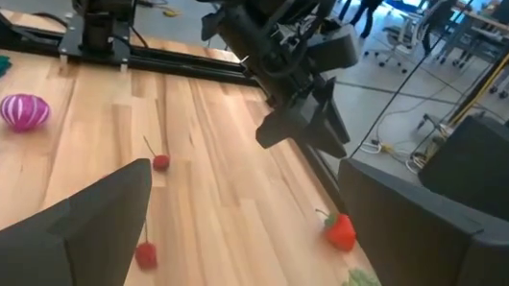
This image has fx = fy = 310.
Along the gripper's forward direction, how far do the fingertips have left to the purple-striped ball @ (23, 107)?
Approx. 26.3 cm

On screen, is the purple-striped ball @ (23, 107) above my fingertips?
Yes

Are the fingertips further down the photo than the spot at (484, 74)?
Yes

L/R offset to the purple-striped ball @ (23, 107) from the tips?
Left by 25.4 cm

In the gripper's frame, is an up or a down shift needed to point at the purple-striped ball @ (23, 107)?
Down

